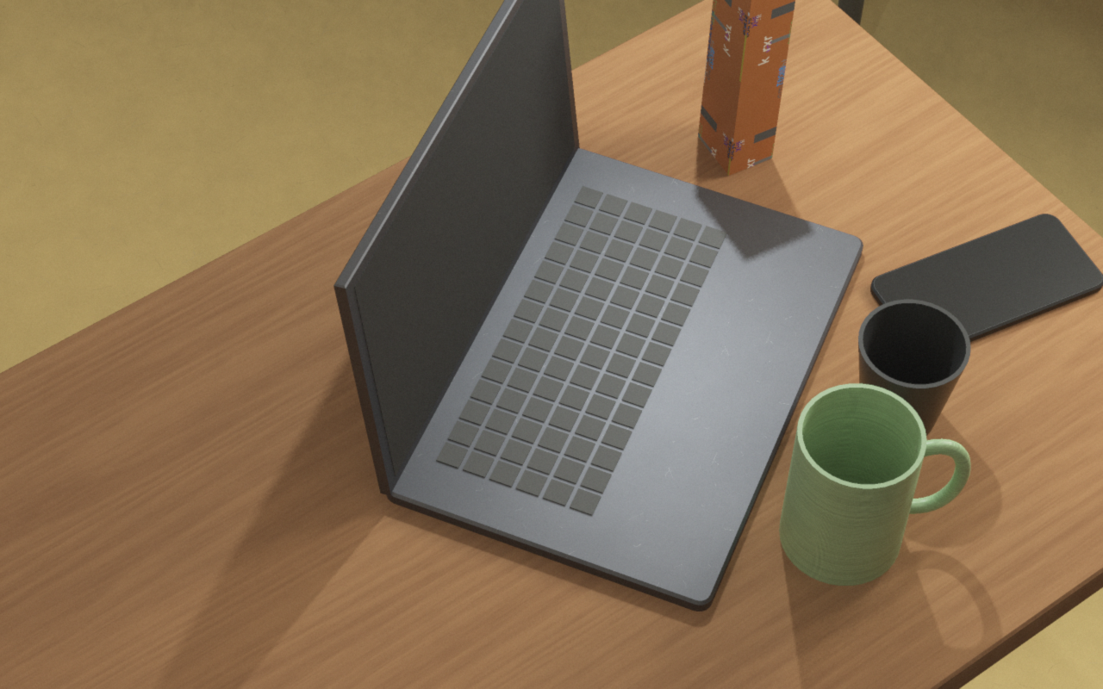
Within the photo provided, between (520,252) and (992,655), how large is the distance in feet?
1.424

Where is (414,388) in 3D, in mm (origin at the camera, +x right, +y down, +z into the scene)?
(-90, 29, 1606)

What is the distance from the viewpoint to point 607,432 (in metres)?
1.648

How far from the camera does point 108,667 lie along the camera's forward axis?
1.543 meters

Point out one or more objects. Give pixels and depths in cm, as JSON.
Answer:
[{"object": "laptop", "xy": [578, 332], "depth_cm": 170.0}, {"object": "cup", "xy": [913, 354], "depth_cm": 167.1}]

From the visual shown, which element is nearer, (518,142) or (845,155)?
(518,142)

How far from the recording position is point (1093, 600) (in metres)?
2.398

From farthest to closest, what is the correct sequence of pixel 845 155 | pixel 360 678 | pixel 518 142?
pixel 845 155 → pixel 518 142 → pixel 360 678

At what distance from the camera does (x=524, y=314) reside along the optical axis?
1.708 meters

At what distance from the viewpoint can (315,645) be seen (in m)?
1.556

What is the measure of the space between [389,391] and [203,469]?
0.156 metres

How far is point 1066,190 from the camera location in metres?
2.724

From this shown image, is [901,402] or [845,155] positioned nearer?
[901,402]

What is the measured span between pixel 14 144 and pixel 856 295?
50.51 inches

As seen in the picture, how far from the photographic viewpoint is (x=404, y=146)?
273.6 centimetres

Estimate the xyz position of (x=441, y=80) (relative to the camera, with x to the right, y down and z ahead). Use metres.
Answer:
(-0.125, -0.300, 2.800)

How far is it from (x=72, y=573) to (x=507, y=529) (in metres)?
0.281

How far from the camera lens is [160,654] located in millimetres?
1549
